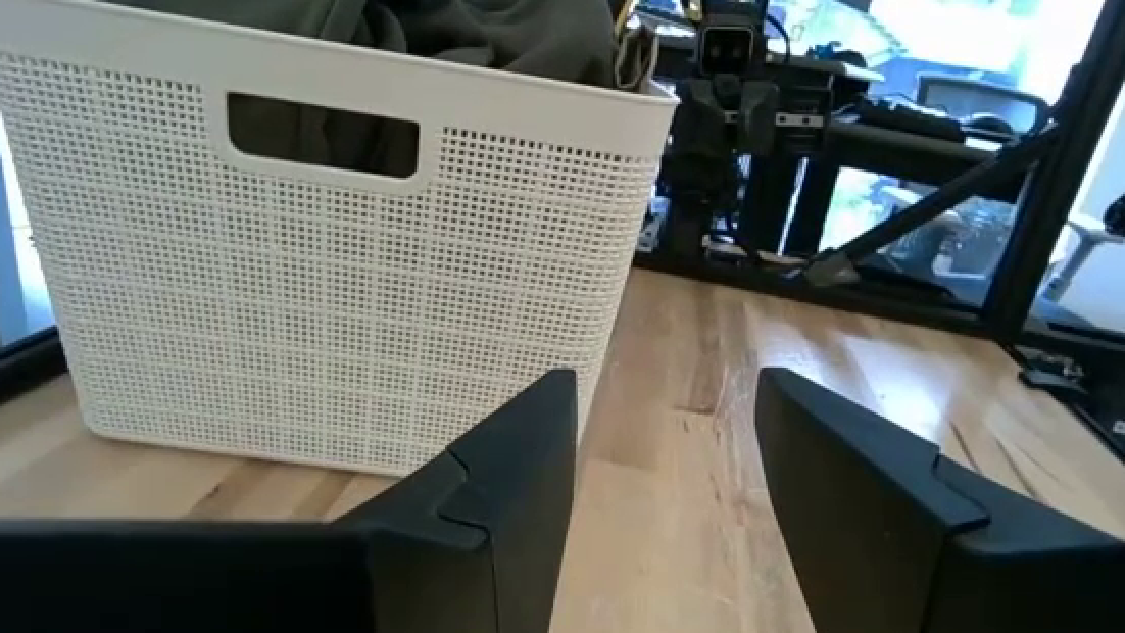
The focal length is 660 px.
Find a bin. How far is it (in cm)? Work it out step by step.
Pixel: (239, 299)
Edges: (26, 205), (620, 304)
Span in the image = √((620 - 26)² + (304 - 205)²) = 602 px
True span ≈ 26.4 cm
Depth = focal length · true span / span in the image = 660 · 26.4 / 602 = 28.9 cm
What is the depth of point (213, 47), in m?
0.25
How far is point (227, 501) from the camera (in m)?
0.33
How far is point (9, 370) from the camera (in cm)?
37.6
